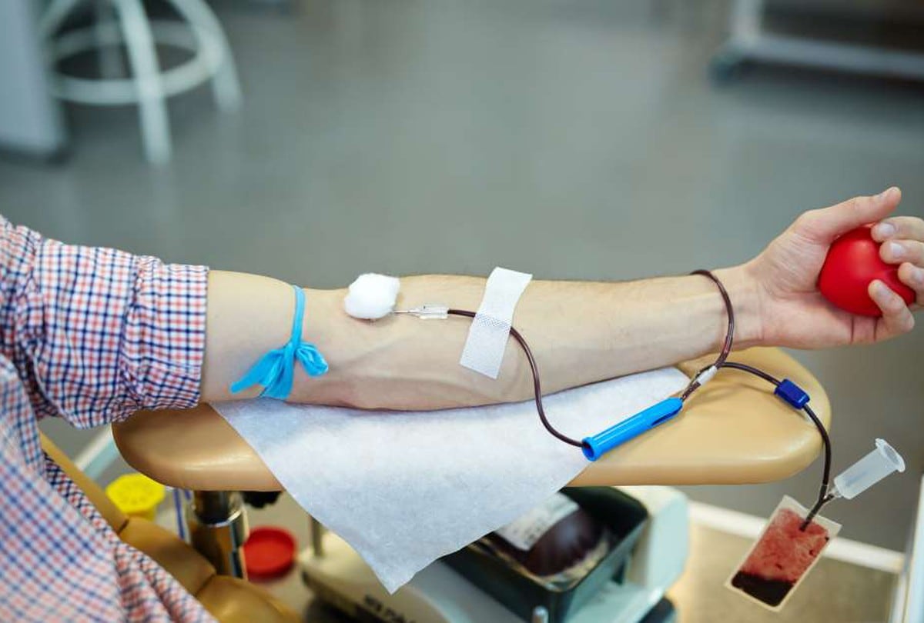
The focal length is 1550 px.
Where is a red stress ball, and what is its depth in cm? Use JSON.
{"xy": [858, 273], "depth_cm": 110.0}
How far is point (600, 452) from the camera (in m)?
1.056
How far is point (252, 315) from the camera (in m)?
1.094
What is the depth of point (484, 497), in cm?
107.0
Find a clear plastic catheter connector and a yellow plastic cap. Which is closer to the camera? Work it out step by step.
Clear plastic catheter connector: pixel (426, 312), depth ~ 113.2 cm
Yellow plastic cap: pixel (135, 494), depth ~ 136.0 cm
Depths: 113.2 < 136.0
Answer: clear plastic catheter connector
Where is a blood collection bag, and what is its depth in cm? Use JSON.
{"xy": [781, 555], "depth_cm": 110.2}
